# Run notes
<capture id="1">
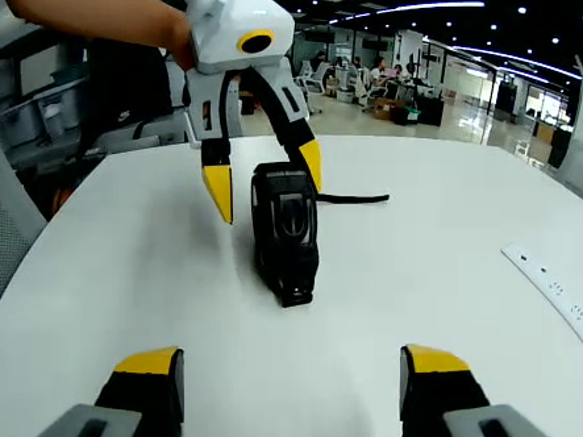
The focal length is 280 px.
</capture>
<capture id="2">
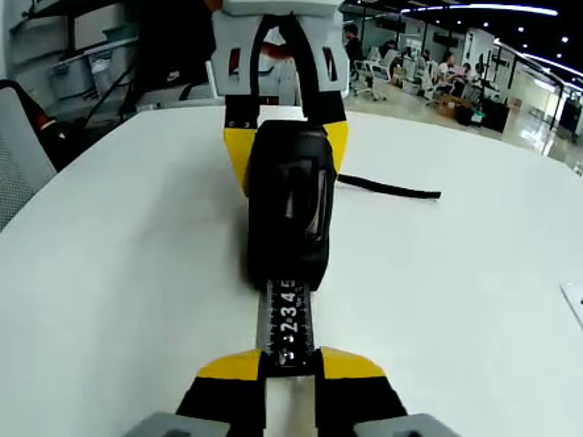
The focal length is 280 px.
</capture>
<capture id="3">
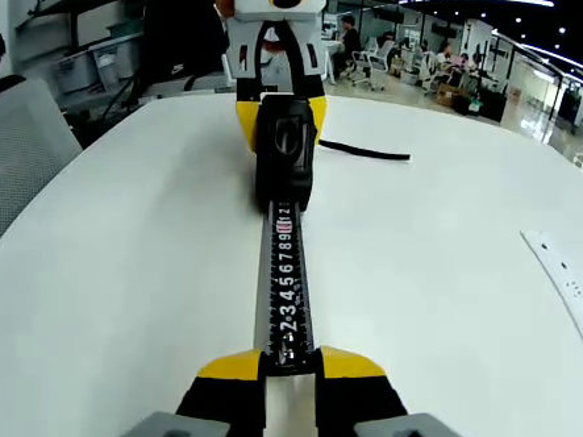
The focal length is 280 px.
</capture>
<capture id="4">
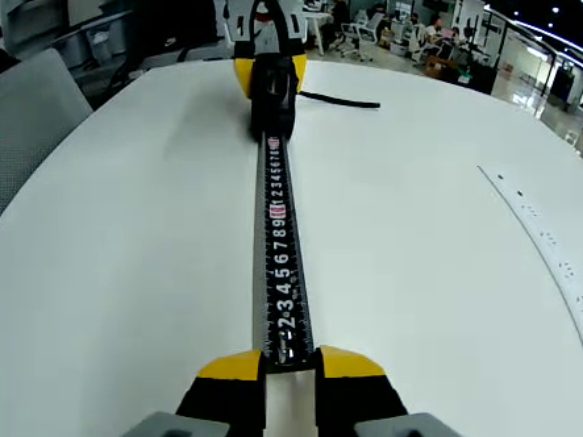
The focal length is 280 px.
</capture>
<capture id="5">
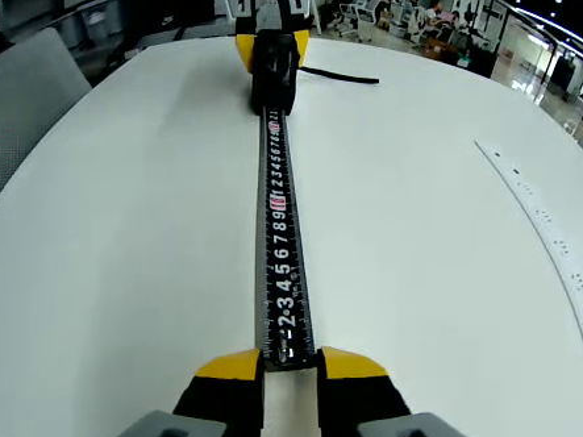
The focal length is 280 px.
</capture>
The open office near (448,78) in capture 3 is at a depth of 390.0 centimetres.
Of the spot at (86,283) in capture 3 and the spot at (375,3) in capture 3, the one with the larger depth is the spot at (375,3) in capture 3.
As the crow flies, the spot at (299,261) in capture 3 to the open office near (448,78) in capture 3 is 527.4 centimetres.
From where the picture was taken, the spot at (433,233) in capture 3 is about 22.5 centimetres away.
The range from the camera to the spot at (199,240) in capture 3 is 20.6 centimetres.
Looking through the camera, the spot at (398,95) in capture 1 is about 430.2 centimetres away.
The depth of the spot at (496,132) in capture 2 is 352.8 centimetres.
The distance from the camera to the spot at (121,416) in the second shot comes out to 9.2 centimetres.
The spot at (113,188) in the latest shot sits 19.8 centimetres from the camera.
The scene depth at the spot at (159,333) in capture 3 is 14.3 centimetres.
